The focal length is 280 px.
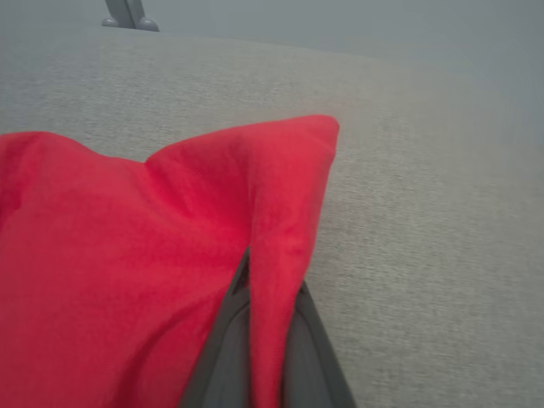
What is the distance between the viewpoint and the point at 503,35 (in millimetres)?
471

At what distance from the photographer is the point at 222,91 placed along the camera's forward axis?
0.719ft

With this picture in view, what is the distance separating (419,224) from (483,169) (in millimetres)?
81

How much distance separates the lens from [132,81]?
21.4cm

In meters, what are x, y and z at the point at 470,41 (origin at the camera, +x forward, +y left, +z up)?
(0.489, -0.348, 0.286)

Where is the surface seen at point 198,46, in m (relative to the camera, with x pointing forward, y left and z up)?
(0.264, 0.071, 0.152)

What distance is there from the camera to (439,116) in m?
0.235

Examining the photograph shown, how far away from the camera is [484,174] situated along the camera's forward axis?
0.655ft

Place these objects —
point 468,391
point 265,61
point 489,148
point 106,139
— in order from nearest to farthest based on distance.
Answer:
point 468,391
point 106,139
point 489,148
point 265,61

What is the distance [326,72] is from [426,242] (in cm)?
17.4

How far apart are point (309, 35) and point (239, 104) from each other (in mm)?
411

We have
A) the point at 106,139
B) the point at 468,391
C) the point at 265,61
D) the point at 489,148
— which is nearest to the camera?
the point at 468,391

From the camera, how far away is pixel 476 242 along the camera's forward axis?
16.7cm

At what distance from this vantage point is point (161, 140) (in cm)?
17.9

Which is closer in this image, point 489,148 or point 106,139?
point 106,139

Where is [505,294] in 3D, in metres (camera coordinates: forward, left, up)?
(0.151, -0.125, -0.049)

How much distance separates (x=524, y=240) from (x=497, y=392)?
0.094 metres

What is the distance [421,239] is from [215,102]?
16.7 cm

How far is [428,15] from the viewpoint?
18.44 inches

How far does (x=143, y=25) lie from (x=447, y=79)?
574mm

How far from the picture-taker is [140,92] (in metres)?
0.206

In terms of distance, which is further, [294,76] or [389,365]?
[294,76]

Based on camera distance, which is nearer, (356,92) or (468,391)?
(468,391)
